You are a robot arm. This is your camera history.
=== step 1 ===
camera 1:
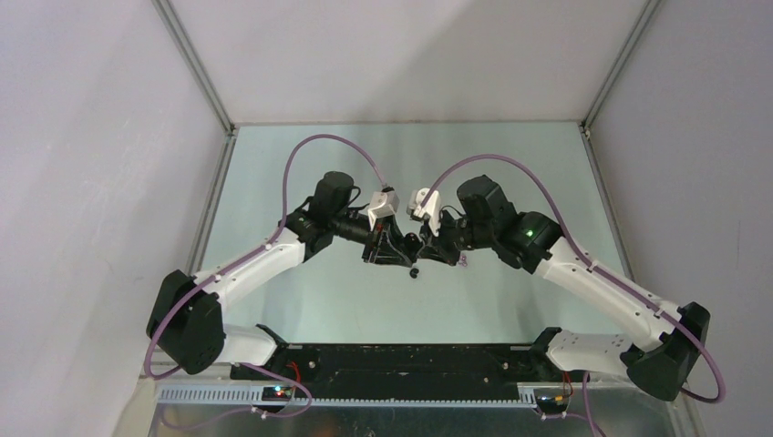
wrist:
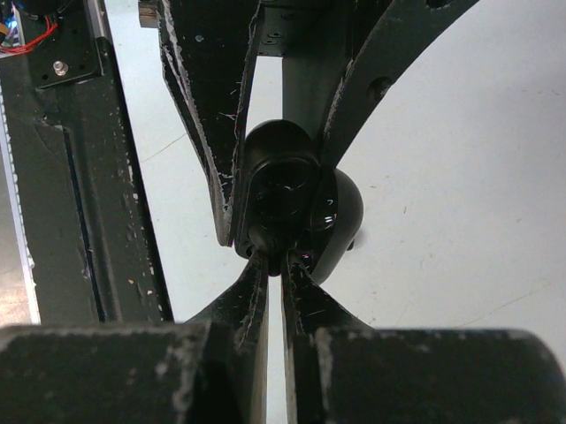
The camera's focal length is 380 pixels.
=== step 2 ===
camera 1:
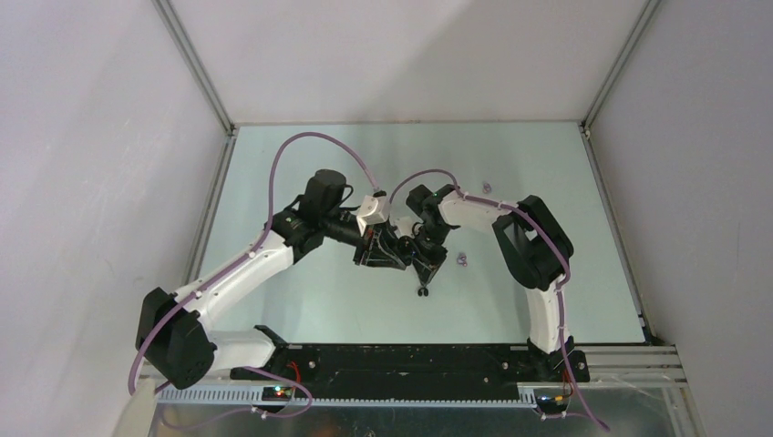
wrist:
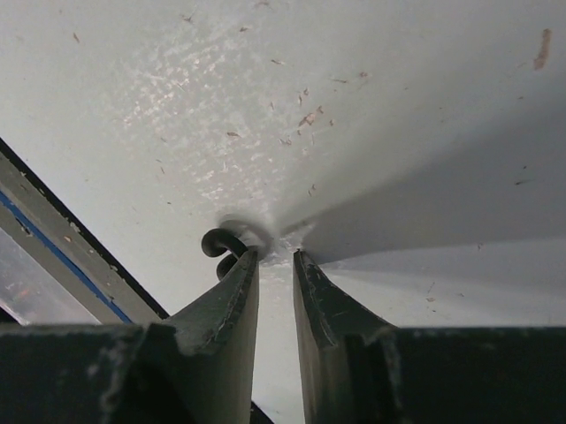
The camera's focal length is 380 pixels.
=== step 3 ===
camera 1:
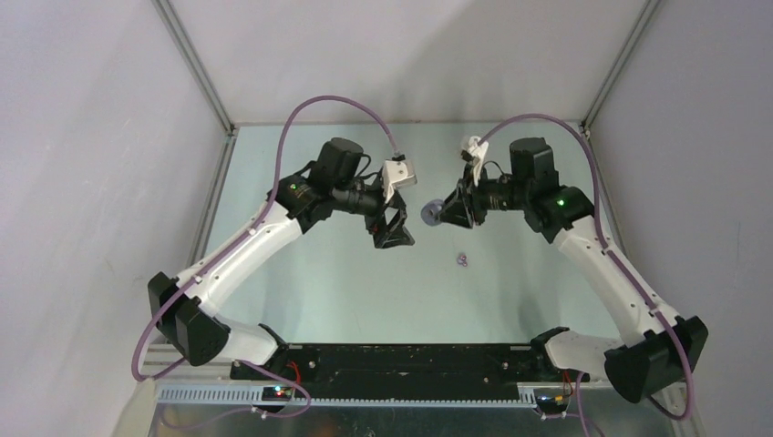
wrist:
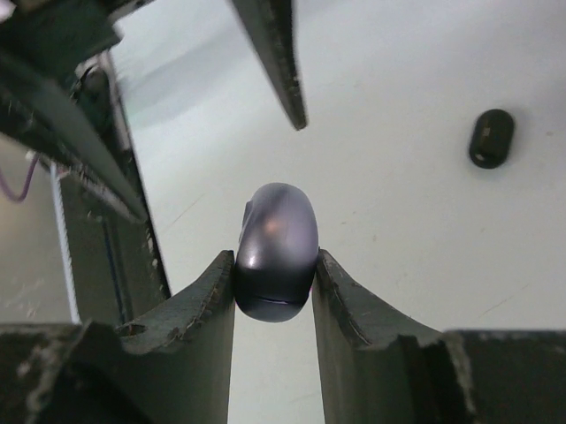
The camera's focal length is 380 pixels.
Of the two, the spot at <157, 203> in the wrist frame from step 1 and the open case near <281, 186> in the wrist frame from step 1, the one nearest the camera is the open case near <281, 186> in the wrist frame from step 1.
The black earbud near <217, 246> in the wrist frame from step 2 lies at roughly 17 centimetres from the camera.
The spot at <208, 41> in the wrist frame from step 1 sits 9 centimetres from the camera.
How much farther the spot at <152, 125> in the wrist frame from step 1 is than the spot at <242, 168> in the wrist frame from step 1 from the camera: 26 centimetres.
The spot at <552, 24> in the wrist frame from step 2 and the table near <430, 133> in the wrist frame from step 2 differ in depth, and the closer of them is the spot at <552, 24> in the wrist frame from step 2.
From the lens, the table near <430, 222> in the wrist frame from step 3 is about 40 centimetres away.
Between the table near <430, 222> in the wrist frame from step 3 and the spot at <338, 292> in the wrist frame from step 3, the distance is 34 centimetres.
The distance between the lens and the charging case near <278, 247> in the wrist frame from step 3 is 12 centimetres.
